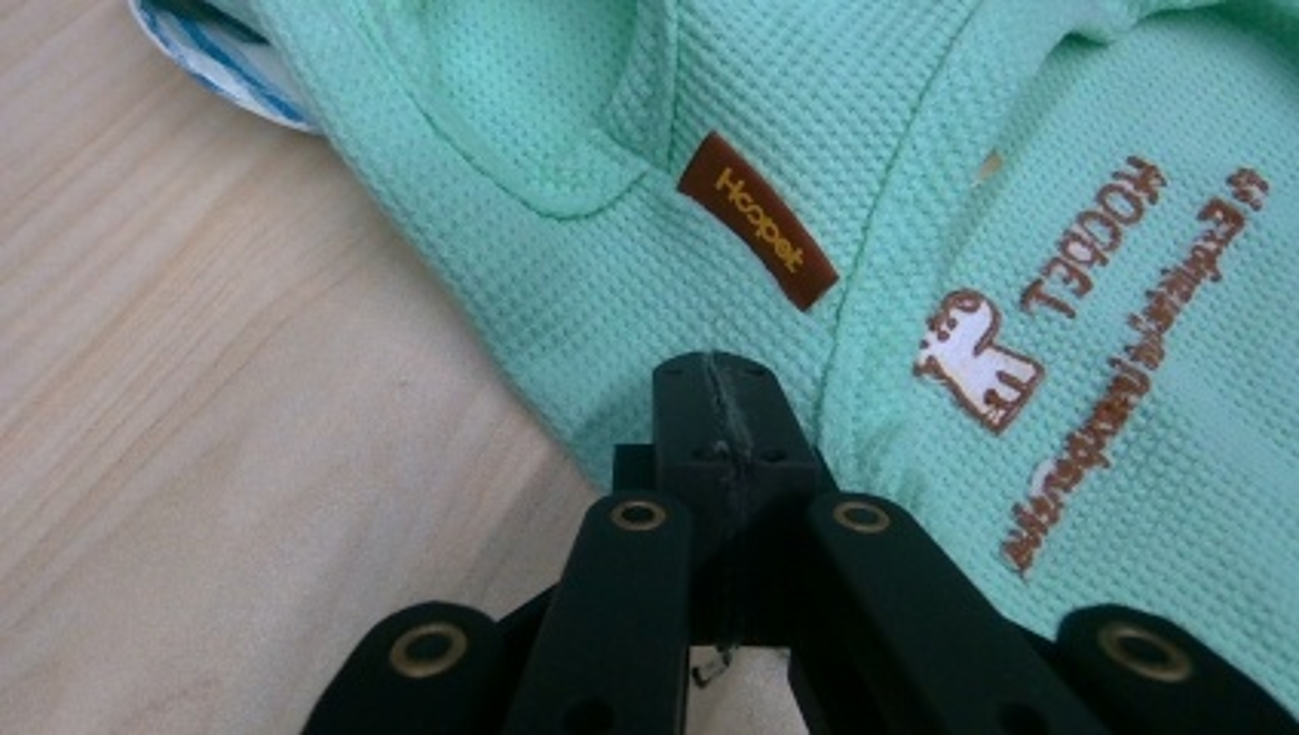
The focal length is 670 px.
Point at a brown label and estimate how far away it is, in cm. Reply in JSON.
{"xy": [724, 185], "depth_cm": 9.7}
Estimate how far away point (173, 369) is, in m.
0.113
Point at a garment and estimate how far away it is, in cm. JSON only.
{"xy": [1024, 157], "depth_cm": 12.8}
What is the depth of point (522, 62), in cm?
10.8
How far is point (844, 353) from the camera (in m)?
0.094
